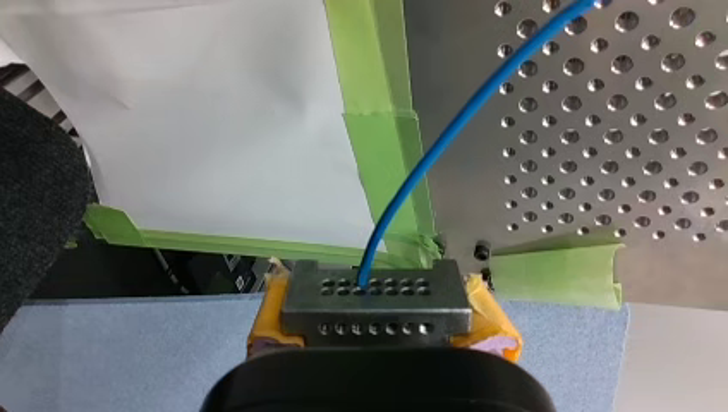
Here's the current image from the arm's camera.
Which is more close to camera, pixel 613,224 or pixel 479,268? Answer: pixel 613,224
Can you tell me which is farther away, pixel 318,246 or pixel 569,96? Answer: pixel 318,246
distance pixel 613,224 and pixel 277,321
(in centimetres) No need to be exact. Write numbers in words. Answer: twenty-five centimetres
